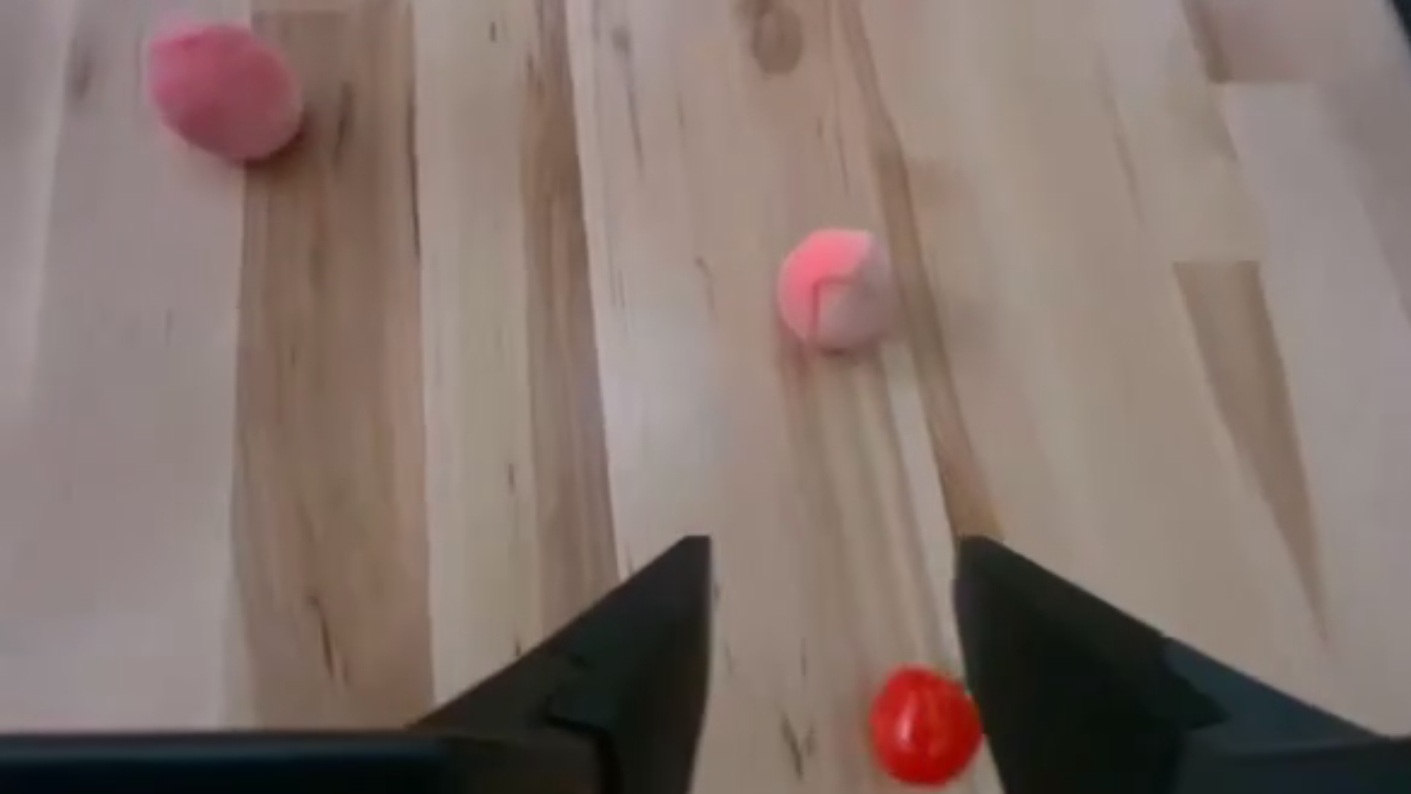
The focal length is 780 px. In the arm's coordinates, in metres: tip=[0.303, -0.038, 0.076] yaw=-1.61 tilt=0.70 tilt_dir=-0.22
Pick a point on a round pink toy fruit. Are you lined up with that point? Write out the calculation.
Round pink toy fruit: at (833, 285)
Spot straight below the gripper: (765, 636)
Offset right in the image ≈ 0.013 m
Offset up in the image ≈ 0.084 m
Image right, in the arm's axes = (cos(yaw), sin(yaw)) = (cos(-1.61), sin(-1.61)) = (-0.039, -0.999)
Image up, in the arm's axes = (-sin(yaw), cos(yaw)) = (0.999, -0.039)
Move = offset right × image right + offset up × image up = 0.013 × (-0.039, -0.999) + 0.084 × (0.999, -0.039) = (0.083, -0.016) m
New position = tip + move = (0.303, -0.038) + (0.083, -0.016) = (0.386, -0.054) m
Length of the move = √(0.083² + (-0.016)²) = 0.085 m
Lined up (within 0.02 m)? 0.085 ≥ 0.02, so no
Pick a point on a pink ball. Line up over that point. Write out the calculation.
Pink ball: at (227, 100)
Spot straight below the gripper: (765, 636)
Offset right in the image ≈ -0.139 m
Offset up in the image ≈ 0.124 m
Image right, in the arm's axes = (cos(yaw), sin(yaw)) = (cos(-1.61), sin(-1.61)) = (-0.039, -0.999)
Image up, in the arm's axes = (-sin(yaw), cos(yaw)) = (0.999, -0.039)
Move = offset right × image right + offset up × image up = -0.139 × (-0.039, -0.999) + 0.124 × (0.999, -0.039) = (0.129, 0.134) m
New position = tip + move = (0.303, -0.038) + (0.129, 0.134) = (0.432, 0.096) m
Length of the move = √(0.129² + 0.134²) = 0.186 m
Already lined up (within 0.02 m)? 0.186 ≥ 0.02, so no
